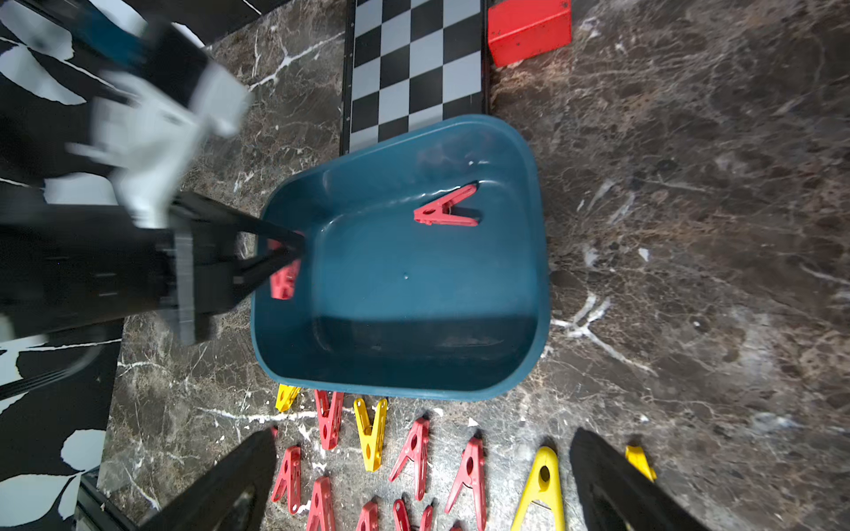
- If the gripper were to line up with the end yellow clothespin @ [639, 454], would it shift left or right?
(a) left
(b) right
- (b)
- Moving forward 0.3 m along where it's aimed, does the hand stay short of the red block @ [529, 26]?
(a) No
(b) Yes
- (a)
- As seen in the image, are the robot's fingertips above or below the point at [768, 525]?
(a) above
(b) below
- (a)
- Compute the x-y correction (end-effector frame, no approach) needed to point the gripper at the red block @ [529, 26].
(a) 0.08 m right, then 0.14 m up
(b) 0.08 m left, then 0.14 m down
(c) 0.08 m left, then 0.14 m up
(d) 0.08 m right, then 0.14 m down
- (a)
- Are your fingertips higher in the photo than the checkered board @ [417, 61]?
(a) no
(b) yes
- (a)
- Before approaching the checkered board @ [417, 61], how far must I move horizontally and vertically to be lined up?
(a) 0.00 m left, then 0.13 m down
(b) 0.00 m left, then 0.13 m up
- (b)
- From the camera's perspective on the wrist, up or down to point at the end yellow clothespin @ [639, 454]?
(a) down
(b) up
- (a)
